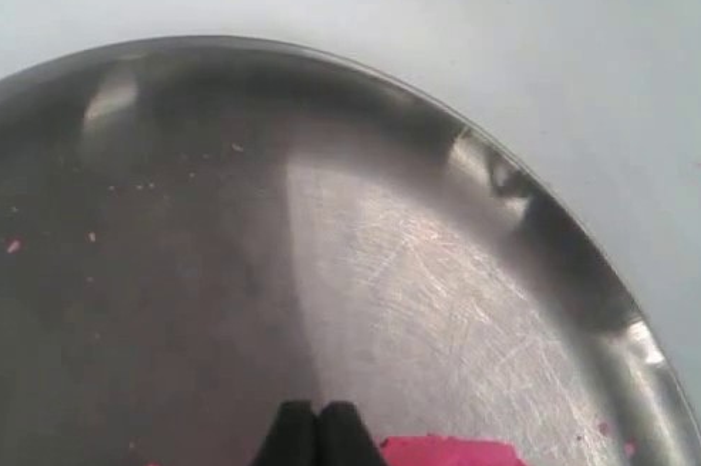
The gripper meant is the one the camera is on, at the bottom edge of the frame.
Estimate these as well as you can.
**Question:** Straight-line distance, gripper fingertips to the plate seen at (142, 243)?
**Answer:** 6.1 cm

